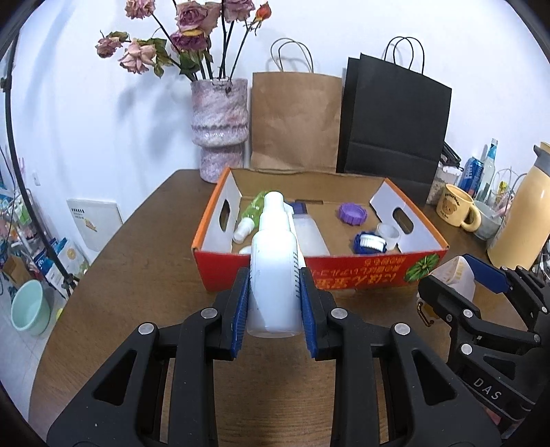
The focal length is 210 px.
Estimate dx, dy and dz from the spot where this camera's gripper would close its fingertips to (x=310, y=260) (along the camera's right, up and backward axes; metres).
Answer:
(0.036, -0.006, -0.070)

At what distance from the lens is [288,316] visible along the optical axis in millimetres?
91

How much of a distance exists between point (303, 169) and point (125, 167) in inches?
22.73

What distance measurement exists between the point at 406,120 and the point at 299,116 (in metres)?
0.24

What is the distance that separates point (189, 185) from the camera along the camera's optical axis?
1.528ft

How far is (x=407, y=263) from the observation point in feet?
0.72

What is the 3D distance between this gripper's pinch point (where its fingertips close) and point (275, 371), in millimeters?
115

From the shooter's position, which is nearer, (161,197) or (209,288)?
(209,288)

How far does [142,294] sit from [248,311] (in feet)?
0.67

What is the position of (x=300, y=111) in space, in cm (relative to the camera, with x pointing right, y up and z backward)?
(5.8, 23.0, -41.6)

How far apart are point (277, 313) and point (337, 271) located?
0.465ft

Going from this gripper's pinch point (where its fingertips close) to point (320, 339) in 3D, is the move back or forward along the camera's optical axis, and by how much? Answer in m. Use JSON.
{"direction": "back", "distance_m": 0.067}

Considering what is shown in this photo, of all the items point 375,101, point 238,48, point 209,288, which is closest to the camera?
point 209,288

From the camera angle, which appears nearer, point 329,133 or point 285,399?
point 285,399

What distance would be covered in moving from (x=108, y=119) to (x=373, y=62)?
0.76m

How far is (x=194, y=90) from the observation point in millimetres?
354

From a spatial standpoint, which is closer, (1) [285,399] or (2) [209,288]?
(1) [285,399]

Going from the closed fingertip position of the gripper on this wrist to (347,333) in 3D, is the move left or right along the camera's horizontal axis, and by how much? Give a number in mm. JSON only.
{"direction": "right", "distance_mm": 25}

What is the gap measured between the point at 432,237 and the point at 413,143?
0.810ft

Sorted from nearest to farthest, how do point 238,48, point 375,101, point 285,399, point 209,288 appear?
point 285,399, point 209,288, point 375,101, point 238,48

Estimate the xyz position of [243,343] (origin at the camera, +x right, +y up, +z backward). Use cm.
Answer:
(-3.0, -12.7, -18.6)

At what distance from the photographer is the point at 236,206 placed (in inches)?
14.43

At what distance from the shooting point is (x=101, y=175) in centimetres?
59.3

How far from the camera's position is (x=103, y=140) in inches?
20.29

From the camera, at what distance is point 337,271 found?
8.51 inches

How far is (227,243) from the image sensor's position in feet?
0.93

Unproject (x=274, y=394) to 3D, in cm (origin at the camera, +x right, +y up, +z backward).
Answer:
(0.1, -15.9, -14.2)
